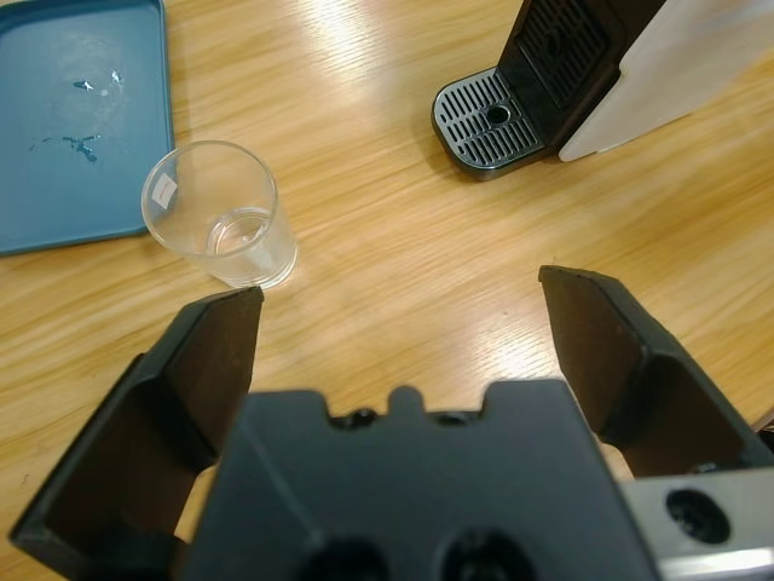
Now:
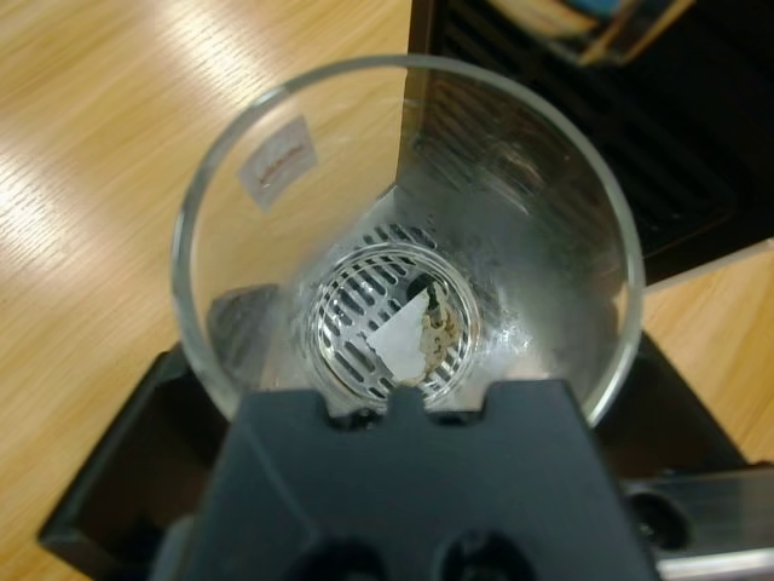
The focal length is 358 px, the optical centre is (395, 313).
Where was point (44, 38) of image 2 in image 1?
out of view
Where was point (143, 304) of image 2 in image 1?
[357, 90]
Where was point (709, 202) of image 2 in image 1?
[599, 48]
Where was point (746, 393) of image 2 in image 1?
[643, 233]
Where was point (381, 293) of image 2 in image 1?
[476, 107]
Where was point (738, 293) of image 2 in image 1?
[657, 188]
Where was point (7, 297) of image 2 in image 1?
[294, 66]
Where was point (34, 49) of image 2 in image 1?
out of view
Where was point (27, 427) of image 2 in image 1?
[292, 123]
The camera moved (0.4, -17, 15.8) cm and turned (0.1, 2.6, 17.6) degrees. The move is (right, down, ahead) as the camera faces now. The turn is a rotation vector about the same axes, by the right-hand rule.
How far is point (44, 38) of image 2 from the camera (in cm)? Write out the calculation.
Same point in image 1: out of view, so can't triangulate
Depth ≈ 18.0 cm
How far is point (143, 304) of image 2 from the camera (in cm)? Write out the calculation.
Same point in image 1: (357, 90)
Lens distortion: small
With the camera's turn undone = (357, 90) rotated by (-0.1, -2.6, -17.6) degrees = (274, 113)
Shift in y = 113 − 304 = -191 px
Pixels from centre = 113 − 313 = -200 px
Depth = (focal length × move down − pixels from centre × move ahead) ÷ shift = (358 × (-17) − (-200) × 15.8) ÷ (-191) = (-6086 − (-3160)) ÷ (-191) = -2926 ÷ (-191) = 15.3 cm
